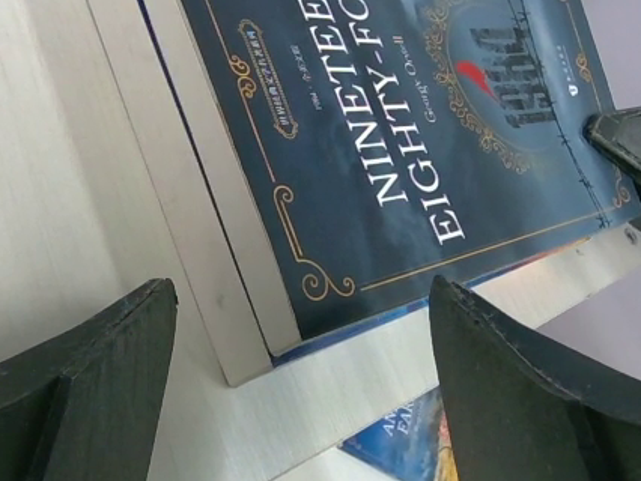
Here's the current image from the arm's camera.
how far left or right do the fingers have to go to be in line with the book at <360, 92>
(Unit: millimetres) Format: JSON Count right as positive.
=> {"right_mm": 19}
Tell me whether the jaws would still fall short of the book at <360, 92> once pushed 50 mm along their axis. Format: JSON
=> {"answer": true}
